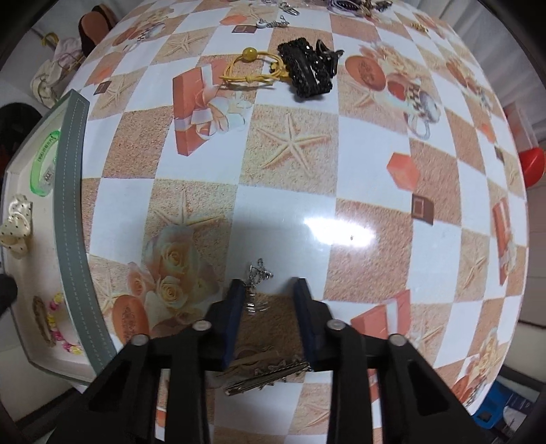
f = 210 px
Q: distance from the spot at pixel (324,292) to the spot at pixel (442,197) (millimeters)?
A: 128
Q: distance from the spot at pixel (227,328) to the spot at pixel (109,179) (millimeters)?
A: 155
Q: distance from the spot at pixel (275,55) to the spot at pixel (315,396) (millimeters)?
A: 282
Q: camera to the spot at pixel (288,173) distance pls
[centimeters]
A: 13.3
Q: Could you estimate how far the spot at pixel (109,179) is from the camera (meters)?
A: 0.137
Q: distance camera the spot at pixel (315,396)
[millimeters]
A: 123
